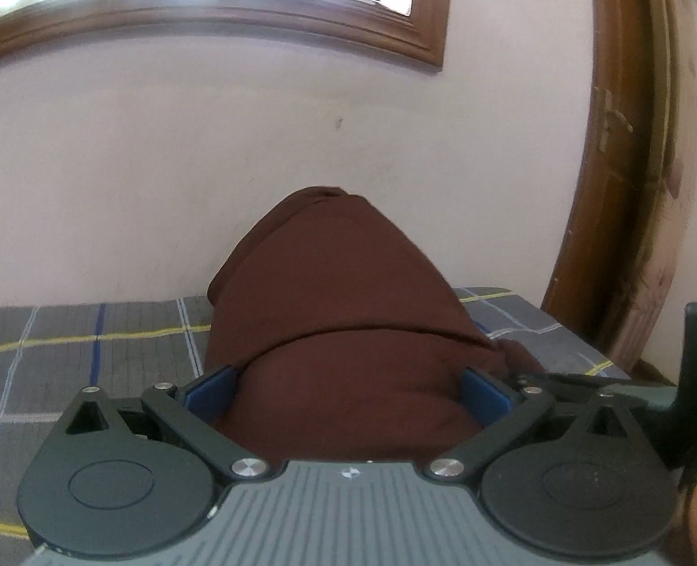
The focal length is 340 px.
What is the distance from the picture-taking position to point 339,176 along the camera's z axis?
0.429 m

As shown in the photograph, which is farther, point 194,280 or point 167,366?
point 194,280

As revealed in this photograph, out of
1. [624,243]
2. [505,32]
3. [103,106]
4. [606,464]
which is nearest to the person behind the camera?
[606,464]

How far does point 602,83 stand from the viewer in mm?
569

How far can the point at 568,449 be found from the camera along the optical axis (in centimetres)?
5.8

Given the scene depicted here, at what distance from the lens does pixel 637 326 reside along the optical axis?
0.936 m

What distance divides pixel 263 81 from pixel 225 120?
0.065m

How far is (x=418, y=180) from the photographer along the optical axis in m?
0.482

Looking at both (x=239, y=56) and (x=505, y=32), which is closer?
(x=239, y=56)

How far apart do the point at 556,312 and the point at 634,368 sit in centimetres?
81.8

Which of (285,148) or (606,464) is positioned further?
(285,148)

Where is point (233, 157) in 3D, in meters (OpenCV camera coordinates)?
(-0.134, -0.147, 0.360)

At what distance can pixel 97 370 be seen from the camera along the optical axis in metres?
0.239

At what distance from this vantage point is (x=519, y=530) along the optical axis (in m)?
0.040

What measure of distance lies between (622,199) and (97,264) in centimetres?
132.6

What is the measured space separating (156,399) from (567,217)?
89.9 cm

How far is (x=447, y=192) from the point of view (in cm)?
51.6

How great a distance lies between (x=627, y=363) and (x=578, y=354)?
1146 millimetres

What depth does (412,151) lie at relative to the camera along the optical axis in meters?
0.459

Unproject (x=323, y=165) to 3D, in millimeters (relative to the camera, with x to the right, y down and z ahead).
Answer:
(-32, -150, 413)

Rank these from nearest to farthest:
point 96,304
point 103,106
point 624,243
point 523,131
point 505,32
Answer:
point 103,106 → point 96,304 → point 505,32 → point 523,131 → point 624,243

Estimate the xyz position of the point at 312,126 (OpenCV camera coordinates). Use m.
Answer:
(-0.045, -0.194, 0.385)

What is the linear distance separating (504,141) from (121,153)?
59.2cm
